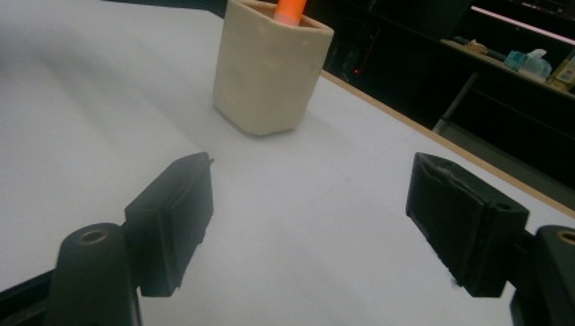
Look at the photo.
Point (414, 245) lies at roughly 0.234 m from the camera.
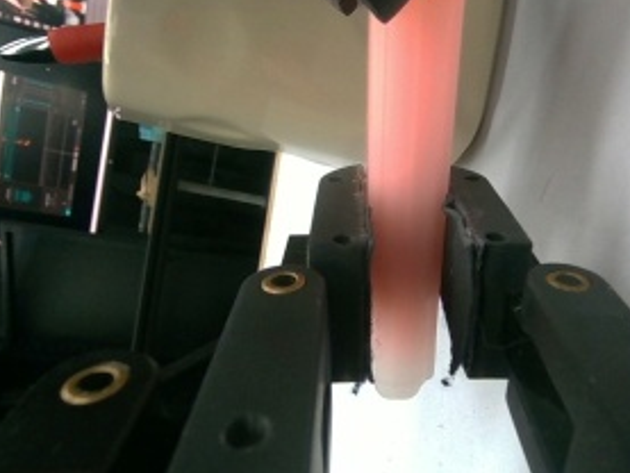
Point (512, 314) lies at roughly 0.082 m from the camera.
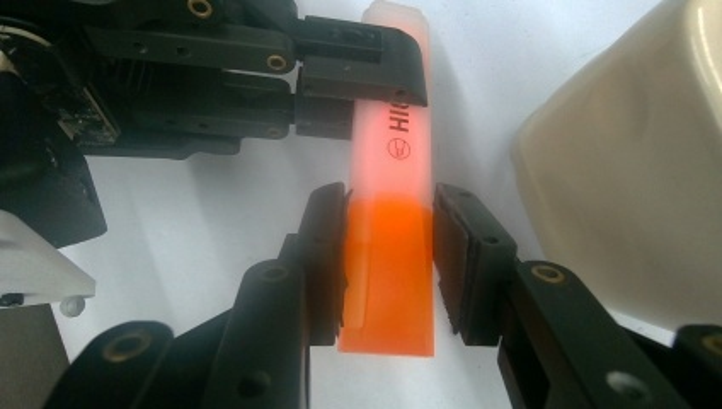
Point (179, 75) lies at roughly 0.121 m from the camera.
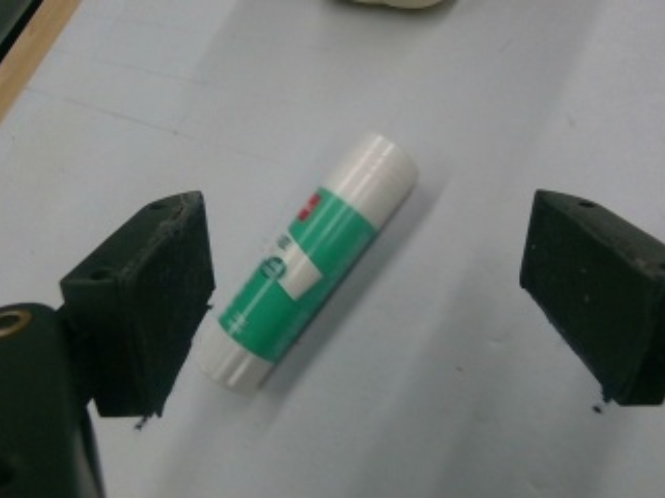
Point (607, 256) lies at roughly 0.079 m from the camera.
